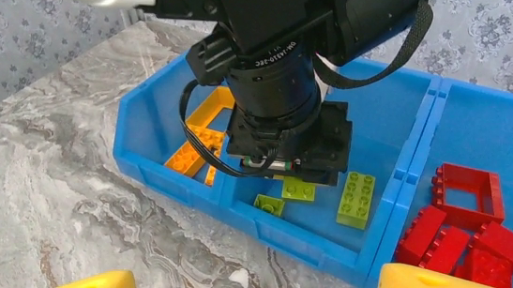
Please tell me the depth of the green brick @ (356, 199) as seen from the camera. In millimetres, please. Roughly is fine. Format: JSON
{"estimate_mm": 403}

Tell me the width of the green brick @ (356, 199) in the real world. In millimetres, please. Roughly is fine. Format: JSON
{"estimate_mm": 31}

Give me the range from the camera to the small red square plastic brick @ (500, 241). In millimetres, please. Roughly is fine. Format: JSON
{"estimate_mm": 343}

